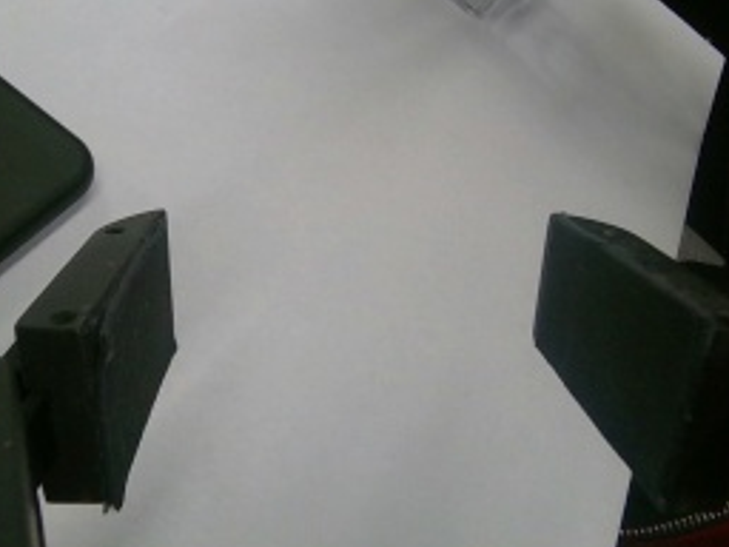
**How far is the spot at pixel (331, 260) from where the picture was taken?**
approximately 21.7 cm

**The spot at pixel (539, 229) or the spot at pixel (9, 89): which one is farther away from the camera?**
the spot at pixel (539, 229)

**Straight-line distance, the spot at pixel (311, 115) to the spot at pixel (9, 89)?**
approximately 11.4 cm

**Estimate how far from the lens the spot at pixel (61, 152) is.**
approximately 17.0 cm

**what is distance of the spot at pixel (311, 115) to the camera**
approximately 24.8 cm

